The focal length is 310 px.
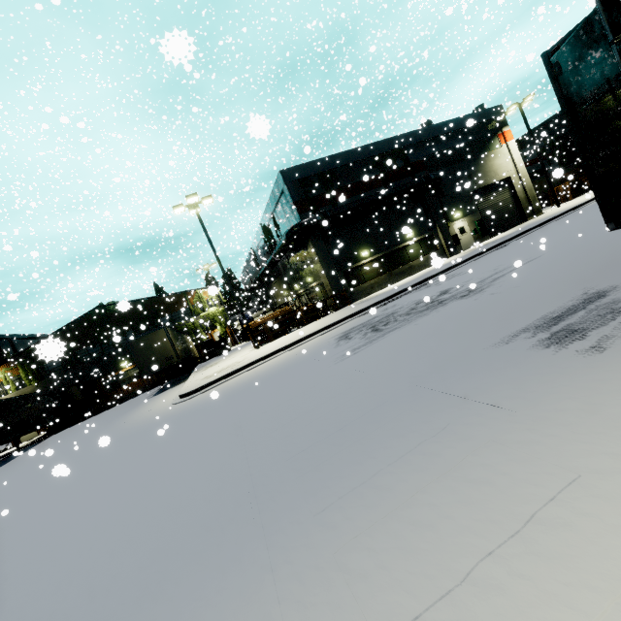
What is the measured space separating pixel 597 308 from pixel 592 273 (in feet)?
8.61

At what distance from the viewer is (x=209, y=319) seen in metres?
36.9

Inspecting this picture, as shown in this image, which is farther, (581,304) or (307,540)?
(581,304)

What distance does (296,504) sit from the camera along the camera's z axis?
3475mm

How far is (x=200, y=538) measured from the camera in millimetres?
3635

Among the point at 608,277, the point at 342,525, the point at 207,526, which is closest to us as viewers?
the point at 342,525

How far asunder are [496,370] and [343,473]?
269cm

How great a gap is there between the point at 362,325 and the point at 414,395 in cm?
840

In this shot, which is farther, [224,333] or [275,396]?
[224,333]

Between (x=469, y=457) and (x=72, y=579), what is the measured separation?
5.03 metres

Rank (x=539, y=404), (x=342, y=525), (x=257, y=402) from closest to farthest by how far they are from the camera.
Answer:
(x=342, y=525), (x=539, y=404), (x=257, y=402)

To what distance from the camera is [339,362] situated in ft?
29.0

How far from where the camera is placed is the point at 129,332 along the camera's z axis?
3475 cm

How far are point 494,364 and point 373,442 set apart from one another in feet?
7.44

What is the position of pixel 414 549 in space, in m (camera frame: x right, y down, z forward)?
(0.79, 1.82, 2.36)

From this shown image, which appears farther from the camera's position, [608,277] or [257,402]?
[257,402]

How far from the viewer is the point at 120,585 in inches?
134

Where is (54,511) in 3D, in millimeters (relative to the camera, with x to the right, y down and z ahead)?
(-5571, 4387, 6766)

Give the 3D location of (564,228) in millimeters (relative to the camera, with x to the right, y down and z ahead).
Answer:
(12826, -4145, 15695)

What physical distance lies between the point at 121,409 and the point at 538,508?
24969mm

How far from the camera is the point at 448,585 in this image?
2.02 m

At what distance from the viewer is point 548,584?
179cm

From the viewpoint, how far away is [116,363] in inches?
1335
